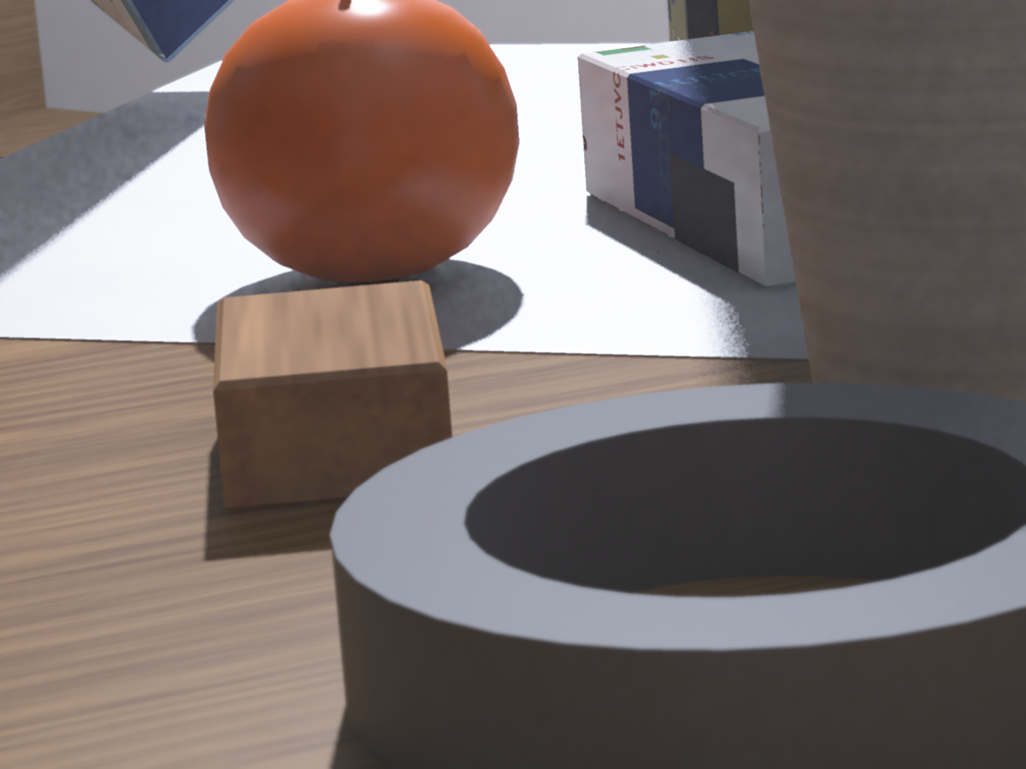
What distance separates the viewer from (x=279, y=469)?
0.515 meters

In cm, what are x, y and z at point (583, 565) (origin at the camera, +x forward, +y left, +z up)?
(46.2, -1.0, -2.6)

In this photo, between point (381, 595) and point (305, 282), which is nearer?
point (381, 595)

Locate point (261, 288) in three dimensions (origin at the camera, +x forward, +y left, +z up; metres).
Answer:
(0.660, 0.051, 0.020)

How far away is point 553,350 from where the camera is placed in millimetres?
598

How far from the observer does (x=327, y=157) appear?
2.055 ft

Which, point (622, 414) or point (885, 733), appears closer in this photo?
point (885, 733)

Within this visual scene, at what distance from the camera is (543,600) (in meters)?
0.395

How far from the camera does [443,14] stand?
644 millimetres

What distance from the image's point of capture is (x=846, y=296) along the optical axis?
0.527 meters

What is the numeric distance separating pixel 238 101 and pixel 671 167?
93mm

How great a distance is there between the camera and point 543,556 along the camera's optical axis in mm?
456

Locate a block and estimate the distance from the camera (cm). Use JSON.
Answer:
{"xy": [325, 390], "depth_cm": 51.3}

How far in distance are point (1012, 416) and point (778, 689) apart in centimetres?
9.4

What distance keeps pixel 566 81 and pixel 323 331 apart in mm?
334

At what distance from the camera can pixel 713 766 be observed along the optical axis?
0.379m

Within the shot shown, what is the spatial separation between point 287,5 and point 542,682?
0.950ft

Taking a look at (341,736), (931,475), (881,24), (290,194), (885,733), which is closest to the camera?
(885,733)
